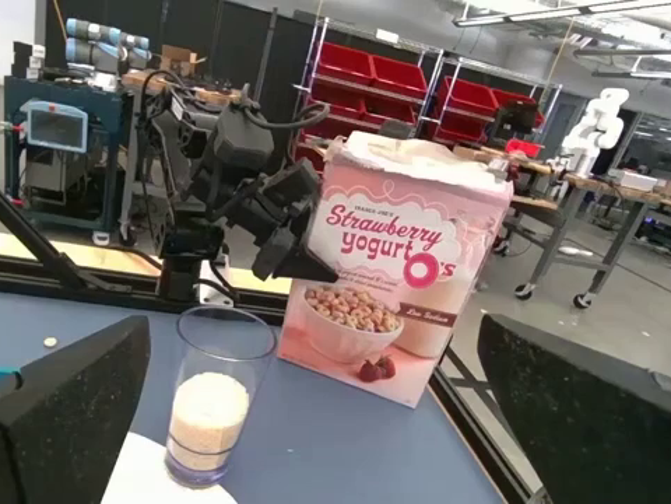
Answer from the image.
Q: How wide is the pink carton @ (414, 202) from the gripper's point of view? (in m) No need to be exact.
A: Close to 0.19 meters.
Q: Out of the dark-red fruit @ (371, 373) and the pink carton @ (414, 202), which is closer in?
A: The pink carton is nearer.
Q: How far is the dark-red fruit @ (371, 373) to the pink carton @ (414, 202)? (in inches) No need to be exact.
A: Close to 9 inches.
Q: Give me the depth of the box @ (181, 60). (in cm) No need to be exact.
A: Maybe 286 centimeters.
